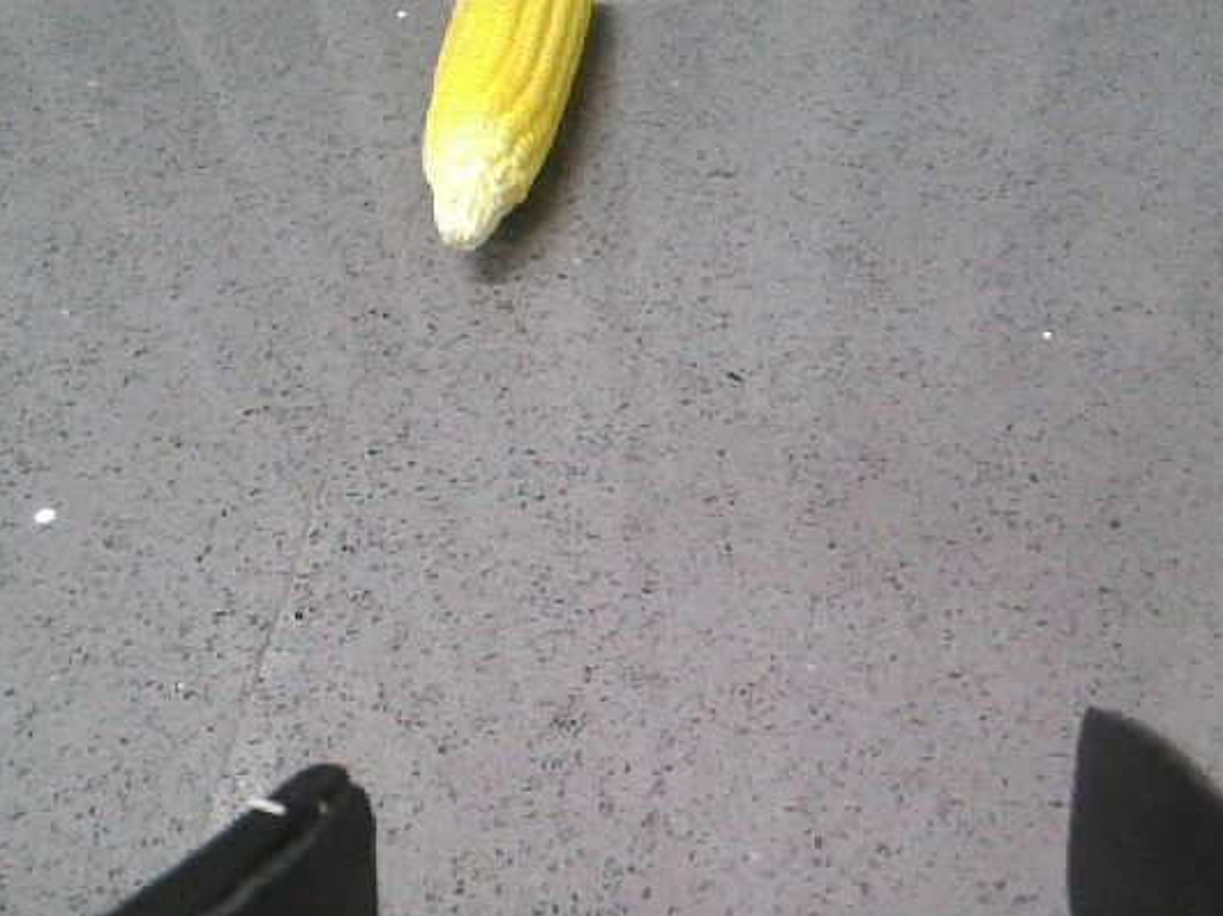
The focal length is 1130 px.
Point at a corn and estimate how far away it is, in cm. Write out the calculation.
Pixel: (508, 58)
Endpoints: (432, 98), (554, 133)
Size in pixels = sqrt((554 - 432)**2 + (133 - 98)**2) = 127 px
Actual size ~ 4.4 cm
Depth = focal length * actual size / size in pixels = 1130 * 4.4 / 127 = 39.1 cm
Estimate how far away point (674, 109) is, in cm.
46.6
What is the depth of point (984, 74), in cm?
47.9
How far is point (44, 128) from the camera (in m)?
0.462
